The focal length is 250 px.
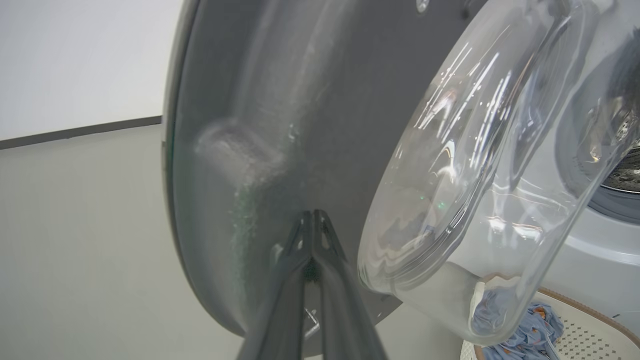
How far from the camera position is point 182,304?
560 millimetres

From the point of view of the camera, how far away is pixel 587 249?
1.364 ft

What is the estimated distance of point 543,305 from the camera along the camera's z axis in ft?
1.38

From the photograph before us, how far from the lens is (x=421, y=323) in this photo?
514 millimetres

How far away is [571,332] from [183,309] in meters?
0.80

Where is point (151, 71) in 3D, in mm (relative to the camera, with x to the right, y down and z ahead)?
(-739, -457, 1100)

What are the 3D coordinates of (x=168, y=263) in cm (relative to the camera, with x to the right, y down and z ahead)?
(-36.9, 22.3, 61.5)

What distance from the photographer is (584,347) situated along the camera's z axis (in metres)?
0.44

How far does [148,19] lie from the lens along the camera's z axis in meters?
0.97

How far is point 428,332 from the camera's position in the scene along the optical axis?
1.646 ft

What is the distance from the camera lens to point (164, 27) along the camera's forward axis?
0.99 meters

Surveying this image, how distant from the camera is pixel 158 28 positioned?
3.281 feet

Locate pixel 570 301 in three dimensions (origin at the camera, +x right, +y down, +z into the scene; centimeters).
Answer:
(46.9, 23.6, 43.6)
